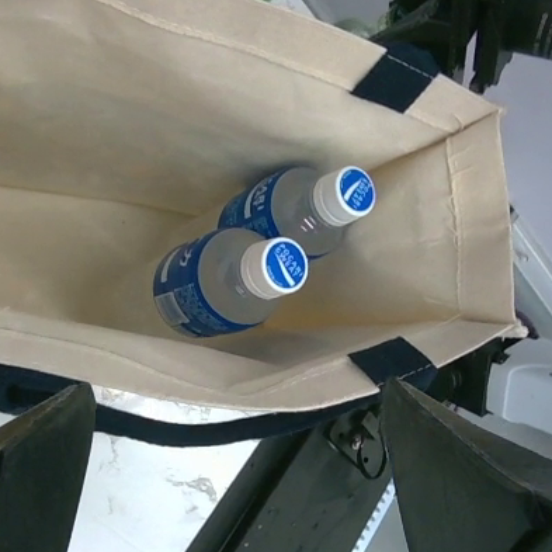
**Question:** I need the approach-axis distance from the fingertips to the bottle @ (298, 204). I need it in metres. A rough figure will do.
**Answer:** 0.19 metres

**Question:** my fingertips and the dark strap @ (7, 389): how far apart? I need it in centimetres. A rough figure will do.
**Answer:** 8 centimetres

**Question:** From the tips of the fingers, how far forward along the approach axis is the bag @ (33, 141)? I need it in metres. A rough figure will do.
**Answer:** 0.23 metres

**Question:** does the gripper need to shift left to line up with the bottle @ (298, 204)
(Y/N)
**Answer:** N

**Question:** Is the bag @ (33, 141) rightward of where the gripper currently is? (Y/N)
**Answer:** N

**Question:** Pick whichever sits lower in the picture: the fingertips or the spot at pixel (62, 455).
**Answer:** the spot at pixel (62, 455)

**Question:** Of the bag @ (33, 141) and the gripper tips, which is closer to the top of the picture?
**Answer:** the bag @ (33, 141)

